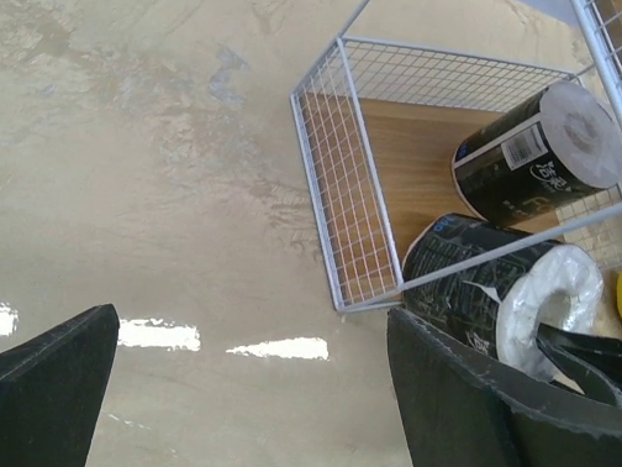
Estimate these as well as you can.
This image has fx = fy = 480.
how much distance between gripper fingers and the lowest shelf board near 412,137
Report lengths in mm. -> 364
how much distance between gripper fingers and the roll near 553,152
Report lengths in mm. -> 333
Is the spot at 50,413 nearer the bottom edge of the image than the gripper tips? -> yes
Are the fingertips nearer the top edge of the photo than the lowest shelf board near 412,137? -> no
